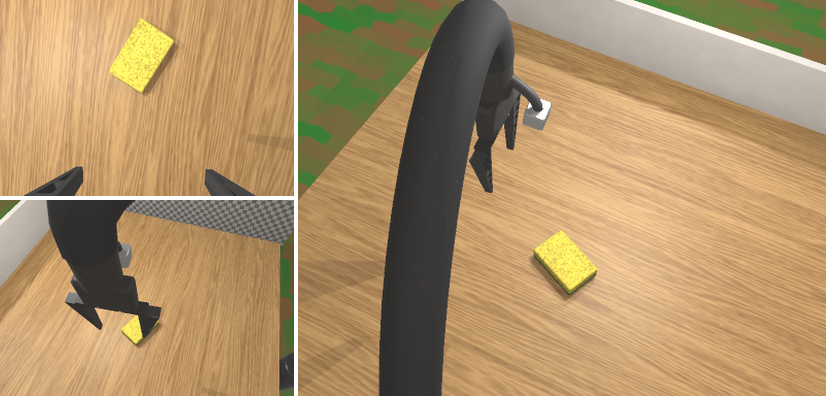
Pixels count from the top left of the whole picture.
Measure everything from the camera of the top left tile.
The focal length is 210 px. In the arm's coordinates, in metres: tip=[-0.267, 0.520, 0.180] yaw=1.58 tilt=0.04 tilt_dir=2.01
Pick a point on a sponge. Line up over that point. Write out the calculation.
Sponge: at (141, 55)
Spot straight below the gripper: (140, 122)
Error right in the image ~ 0.000 m
Error up in the image ~ 0.119 m
Image right, in the arm's axes = (cos(yaw), sin(yaw)) = (cos(1.58), sin(1.58)) = (-0.009, 1.000)
Image up, in the arm's axes = (-sin(yaw), cos(yaw)) = (-1.000, -0.009)
Move = error right * image right + error up * image up = 0.000 * (-0.009, 1.000) + 0.119 * (-1.000, -0.009) = (-0.119, -0.001) m
Goal = tip + move = (-0.267, 0.520) + (-0.119, -0.001) = (-0.386, 0.519) m
Length of the move = sqrt((-0.119)**2 + (-0.001)**2) = 0.119 m
Lined up before the move (within 0.02 m)? 0.119 >= 0.02, so no
